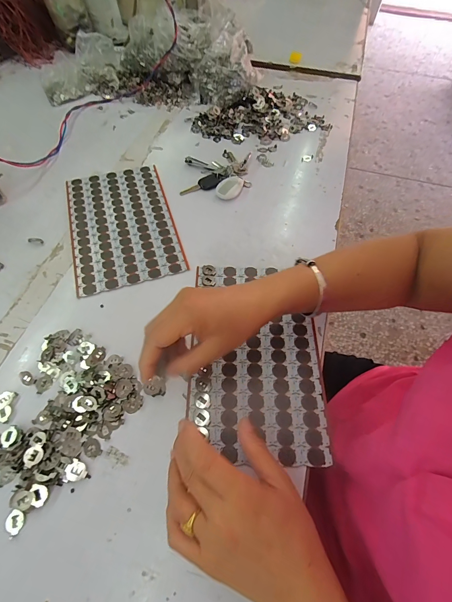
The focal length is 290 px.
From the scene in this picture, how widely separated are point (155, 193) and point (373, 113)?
213.8 cm

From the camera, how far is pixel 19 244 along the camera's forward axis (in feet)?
1.446

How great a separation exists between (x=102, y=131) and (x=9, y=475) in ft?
2.023

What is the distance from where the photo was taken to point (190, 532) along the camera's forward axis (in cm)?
22.0

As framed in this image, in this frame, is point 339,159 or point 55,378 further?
point 339,159

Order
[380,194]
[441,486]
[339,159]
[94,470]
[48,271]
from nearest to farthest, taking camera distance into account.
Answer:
[441,486], [94,470], [48,271], [339,159], [380,194]

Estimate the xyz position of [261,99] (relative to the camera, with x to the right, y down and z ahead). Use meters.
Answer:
(0.077, -0.436, 0.641)

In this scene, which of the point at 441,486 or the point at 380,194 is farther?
the point at 380,194

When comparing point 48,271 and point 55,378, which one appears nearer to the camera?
point 55,378

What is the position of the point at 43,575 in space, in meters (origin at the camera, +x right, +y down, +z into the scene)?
(-0.159, 0.239, 0.249)

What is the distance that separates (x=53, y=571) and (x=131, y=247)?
0.371m

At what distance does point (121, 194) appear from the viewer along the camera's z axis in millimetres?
502

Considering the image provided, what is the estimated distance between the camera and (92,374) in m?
0.326

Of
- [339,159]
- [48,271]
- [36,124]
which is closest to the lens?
[48,271]

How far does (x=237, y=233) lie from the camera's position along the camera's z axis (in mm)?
459

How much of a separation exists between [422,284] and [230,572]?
31.7cm

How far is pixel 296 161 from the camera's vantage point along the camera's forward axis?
558 mm

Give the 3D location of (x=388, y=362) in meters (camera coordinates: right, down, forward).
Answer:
(0.637, 0.243, 1.149)

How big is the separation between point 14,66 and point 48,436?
2.962ft

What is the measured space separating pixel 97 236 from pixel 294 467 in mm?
409

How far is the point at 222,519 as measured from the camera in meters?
0.210

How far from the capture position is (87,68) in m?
0.669

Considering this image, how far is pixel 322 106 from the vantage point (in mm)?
656
